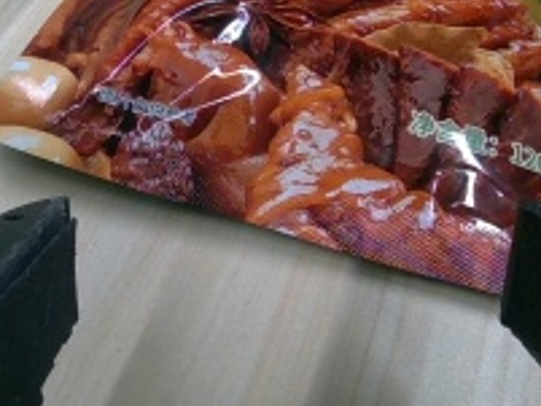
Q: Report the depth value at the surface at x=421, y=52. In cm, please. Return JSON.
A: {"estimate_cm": 15.5}
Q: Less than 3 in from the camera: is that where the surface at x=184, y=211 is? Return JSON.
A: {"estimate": false}
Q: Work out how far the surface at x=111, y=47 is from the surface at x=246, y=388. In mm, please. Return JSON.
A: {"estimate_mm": 89}
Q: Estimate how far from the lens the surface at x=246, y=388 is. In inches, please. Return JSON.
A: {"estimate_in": 4.9}
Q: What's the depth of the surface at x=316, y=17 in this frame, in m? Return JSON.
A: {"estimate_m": 0.154}
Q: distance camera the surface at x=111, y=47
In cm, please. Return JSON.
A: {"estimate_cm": 14.6}
